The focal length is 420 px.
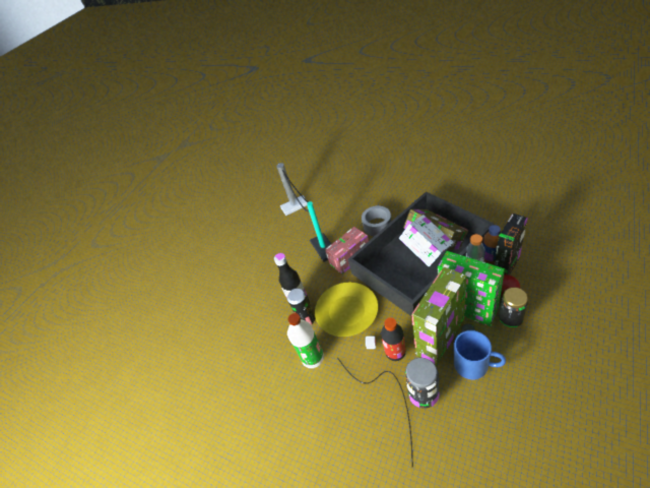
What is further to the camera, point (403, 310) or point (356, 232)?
point (356, 232)

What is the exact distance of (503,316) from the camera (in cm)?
110.8

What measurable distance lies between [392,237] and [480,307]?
1.329 feet

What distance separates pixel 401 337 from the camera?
105.8 cm

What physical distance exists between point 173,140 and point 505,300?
5.999 feet

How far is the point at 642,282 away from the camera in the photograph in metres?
1.13

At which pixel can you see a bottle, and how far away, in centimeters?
[393, 340], 105.1 centimeters

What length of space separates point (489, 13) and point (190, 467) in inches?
104.81

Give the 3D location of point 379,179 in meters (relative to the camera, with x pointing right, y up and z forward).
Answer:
(0.214, 0.254, 1.644)

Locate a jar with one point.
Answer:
[513, 307]

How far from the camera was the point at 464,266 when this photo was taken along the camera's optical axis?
105.9 centimetres

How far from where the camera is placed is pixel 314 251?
1.46m

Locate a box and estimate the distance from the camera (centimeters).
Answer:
(440, 315), 96.0 centimeters

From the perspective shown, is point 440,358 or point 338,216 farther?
point 338,216

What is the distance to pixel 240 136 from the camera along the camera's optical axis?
2084mm

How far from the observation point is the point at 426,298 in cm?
99.8

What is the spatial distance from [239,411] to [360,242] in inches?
24.03

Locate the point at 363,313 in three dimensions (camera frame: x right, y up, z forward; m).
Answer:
(0.114, -0.207, 1.246)

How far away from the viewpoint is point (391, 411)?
3.427 ft
